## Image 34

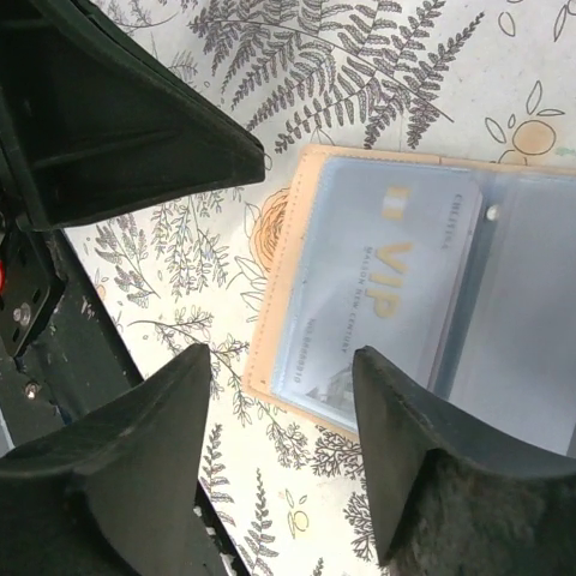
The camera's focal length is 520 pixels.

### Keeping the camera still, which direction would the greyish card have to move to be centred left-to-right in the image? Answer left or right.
left

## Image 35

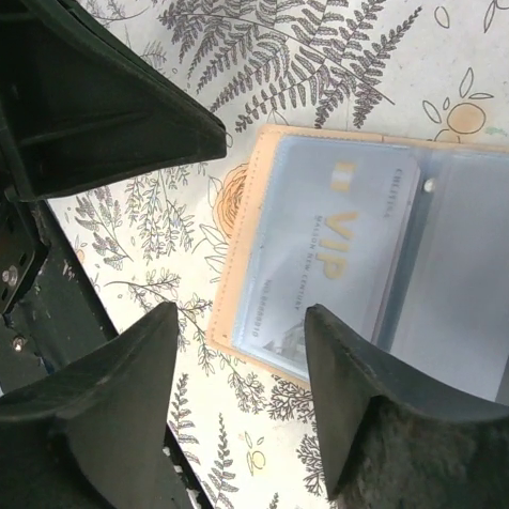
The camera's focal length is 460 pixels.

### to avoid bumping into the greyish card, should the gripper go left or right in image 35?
left

